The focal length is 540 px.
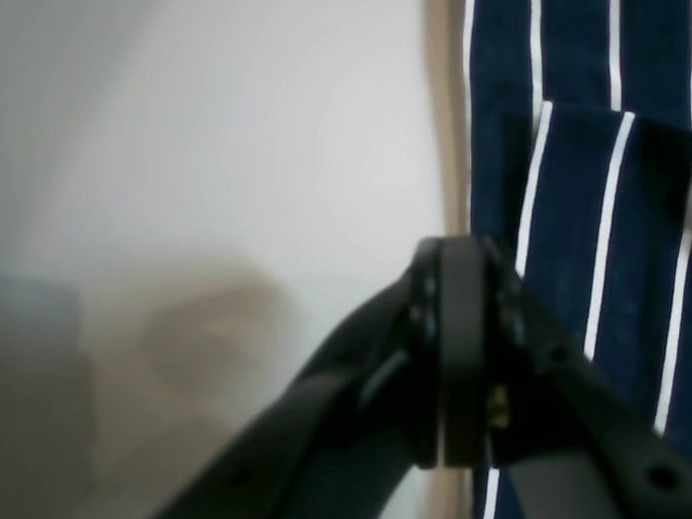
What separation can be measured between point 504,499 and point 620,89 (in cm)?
13.5

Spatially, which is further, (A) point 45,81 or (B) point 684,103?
(A) point 45,81

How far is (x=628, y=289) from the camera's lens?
0.500 ft

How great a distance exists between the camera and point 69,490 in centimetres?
21.1

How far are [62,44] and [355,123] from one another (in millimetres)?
117

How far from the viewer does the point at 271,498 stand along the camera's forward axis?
0.198 ft

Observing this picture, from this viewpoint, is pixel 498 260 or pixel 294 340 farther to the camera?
pixel 294 340

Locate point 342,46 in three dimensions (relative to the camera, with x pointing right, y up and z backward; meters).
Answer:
(0.000, 0.071, -0.190)

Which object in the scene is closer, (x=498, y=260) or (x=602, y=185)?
(x=498, y=260)

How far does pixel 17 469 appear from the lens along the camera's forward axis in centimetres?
21.9

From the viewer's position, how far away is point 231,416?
19.1cm

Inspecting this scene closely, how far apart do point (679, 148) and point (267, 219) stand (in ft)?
0.44

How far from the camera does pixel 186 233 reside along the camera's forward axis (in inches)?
8.01

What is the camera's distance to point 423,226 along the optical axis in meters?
0.17

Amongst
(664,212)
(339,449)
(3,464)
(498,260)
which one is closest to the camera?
(339,449)

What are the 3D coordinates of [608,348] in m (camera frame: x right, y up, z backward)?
(0.080, -0.027, -0.152)

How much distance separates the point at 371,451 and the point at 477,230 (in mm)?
99

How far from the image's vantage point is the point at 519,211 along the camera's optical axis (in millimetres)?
162

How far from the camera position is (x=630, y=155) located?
6.09 inches

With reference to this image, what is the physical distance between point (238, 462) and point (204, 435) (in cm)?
13.7

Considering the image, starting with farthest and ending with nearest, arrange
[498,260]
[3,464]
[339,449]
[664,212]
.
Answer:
1. [3,464]
2. [664,212]
3. [498,260]
4. [339,449]

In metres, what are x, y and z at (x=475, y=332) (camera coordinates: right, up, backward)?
(0.024, -0.013, -0.096)

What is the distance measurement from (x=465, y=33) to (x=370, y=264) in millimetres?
81
